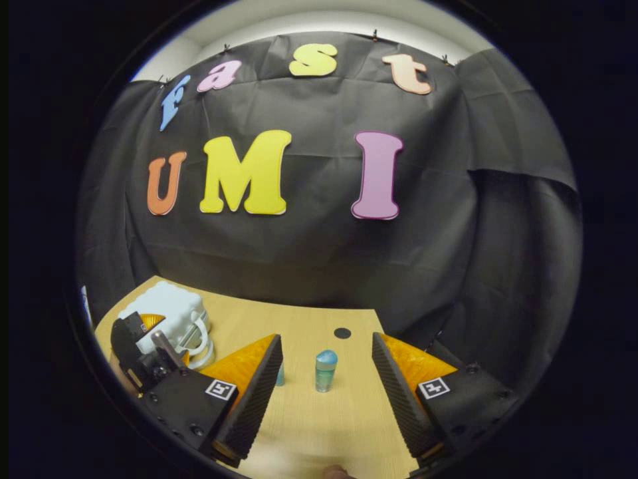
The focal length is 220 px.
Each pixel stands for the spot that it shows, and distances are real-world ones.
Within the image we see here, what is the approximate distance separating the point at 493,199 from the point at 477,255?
0.889 feet

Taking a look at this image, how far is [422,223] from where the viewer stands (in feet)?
2.256

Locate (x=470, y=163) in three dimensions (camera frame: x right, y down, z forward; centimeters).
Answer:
(61.5, -36.3, 64.0)

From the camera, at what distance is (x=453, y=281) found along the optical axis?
0.716 metres

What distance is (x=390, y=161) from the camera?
2.040 ft

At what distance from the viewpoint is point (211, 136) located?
26.24 inches

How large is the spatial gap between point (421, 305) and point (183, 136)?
4.371ft

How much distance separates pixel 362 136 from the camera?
0.610m

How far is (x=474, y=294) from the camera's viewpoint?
0.649 meters

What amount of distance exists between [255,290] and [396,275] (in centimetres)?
54.0

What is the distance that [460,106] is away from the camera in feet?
1.928

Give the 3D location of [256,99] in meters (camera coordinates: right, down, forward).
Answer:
(-0.260, -0.633, 0.629)

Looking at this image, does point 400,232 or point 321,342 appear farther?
point 400,232

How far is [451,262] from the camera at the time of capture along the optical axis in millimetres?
699

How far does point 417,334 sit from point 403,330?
3.11 inches

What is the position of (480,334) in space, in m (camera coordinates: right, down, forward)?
(0.639, 0.432, 0.565)

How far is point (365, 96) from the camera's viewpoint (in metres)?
0.592

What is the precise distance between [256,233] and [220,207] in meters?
0.184

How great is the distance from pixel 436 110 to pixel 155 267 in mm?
1527

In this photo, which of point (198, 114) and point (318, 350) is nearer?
point (318, 350)
